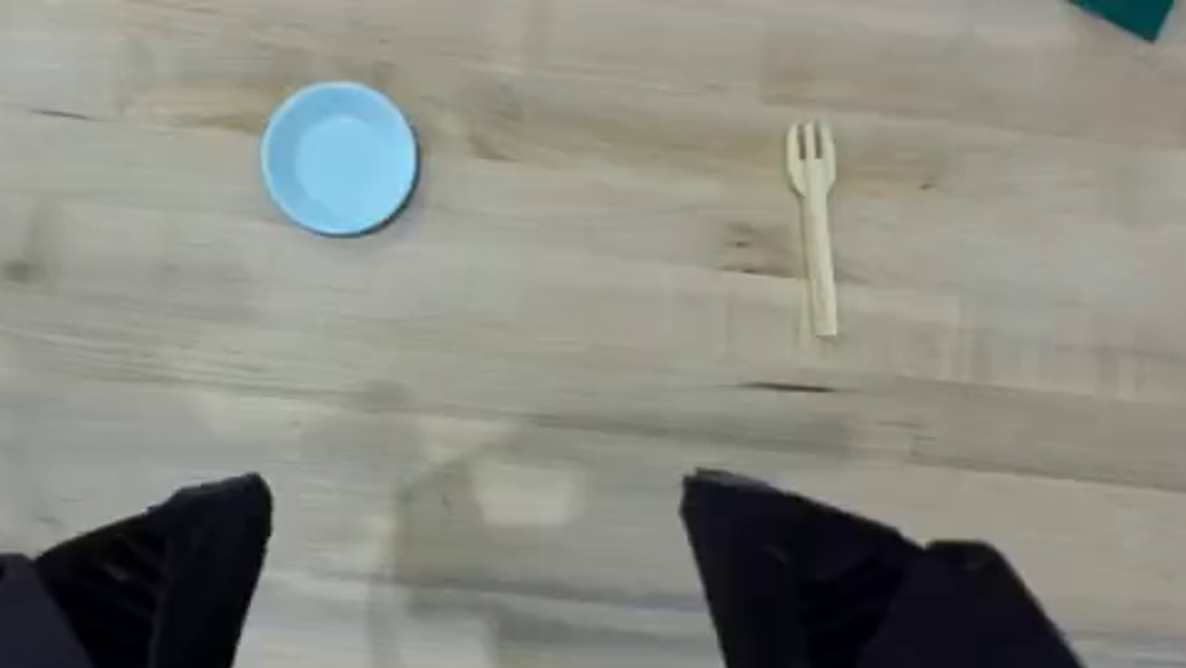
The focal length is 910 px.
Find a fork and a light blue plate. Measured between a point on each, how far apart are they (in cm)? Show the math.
Fork: at (810, 147), depth ≈ 48.1 cm
Light blue plate: at (341, 157), depth ≈ 47.0 cm
Difference across the image ≈ 24.7 cm
Depth difference = 48.1 - 47.0 = 1.1 cm
Straight-line distance = √(difference across the image² + depth difference²) = √(24.7² + 1.1²) = 24.7 cm
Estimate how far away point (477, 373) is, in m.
0.473
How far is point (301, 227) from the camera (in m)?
0.473
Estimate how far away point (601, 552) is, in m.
0.472
